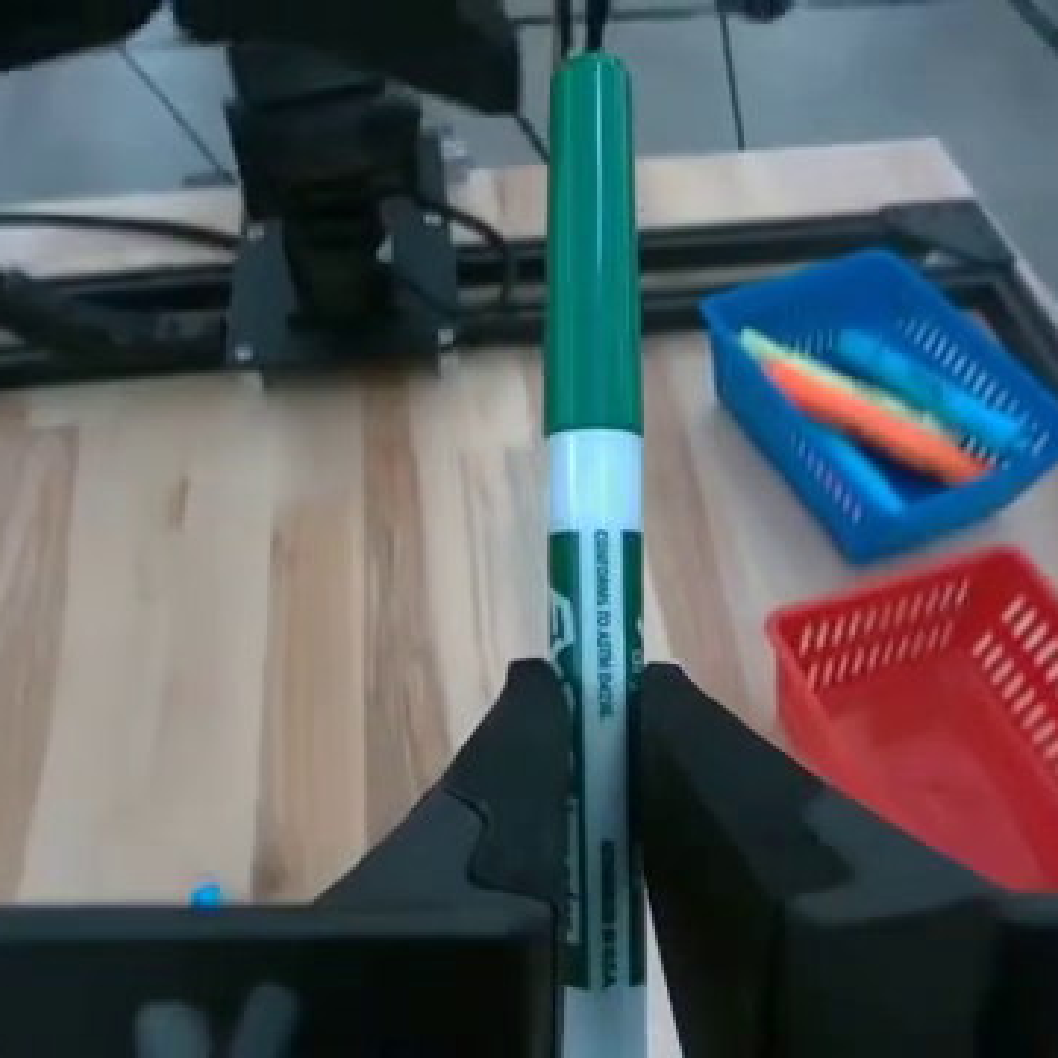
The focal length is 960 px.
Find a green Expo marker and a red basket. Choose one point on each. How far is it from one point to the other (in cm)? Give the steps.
Green Expo marker: pixel (592, 368), depth: about 10.8 cm
Red basket: pixel (962, 709), depth: about 39.1 cm
Gap across the image: about 20.0 cm
Depth gap = 39.1 - 10.8 = 28.3 cm
Distance = sqrt(gap across the image^2 + depth gap^2) = sqrt(20.0^2 + 28.3^2) = 34.7 cm
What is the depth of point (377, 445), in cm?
49.0
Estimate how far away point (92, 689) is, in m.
0.406
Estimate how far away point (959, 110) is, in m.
2.324
